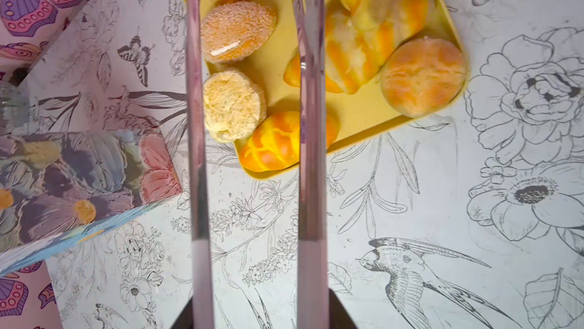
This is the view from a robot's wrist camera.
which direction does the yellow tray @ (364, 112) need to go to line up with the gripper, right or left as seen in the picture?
Left

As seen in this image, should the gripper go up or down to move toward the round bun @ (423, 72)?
Up

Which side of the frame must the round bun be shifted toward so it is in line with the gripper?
Left

